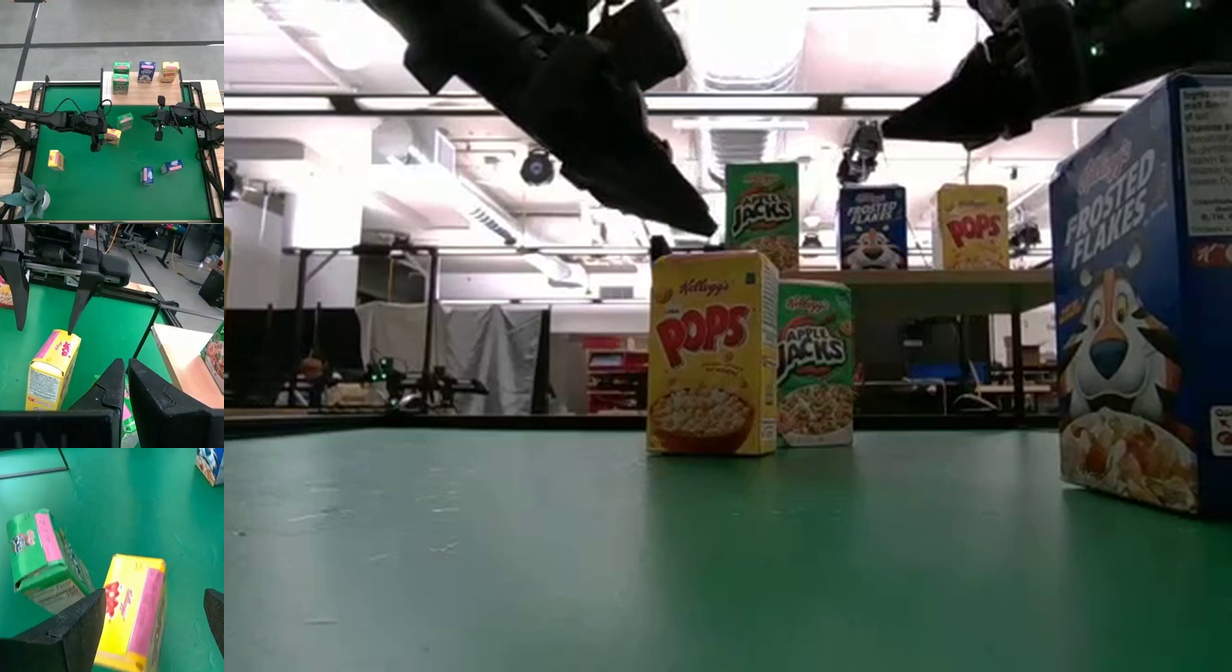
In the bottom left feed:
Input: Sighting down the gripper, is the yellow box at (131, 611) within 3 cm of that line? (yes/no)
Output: yes
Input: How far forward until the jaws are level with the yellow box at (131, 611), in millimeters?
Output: approx. 7 mm
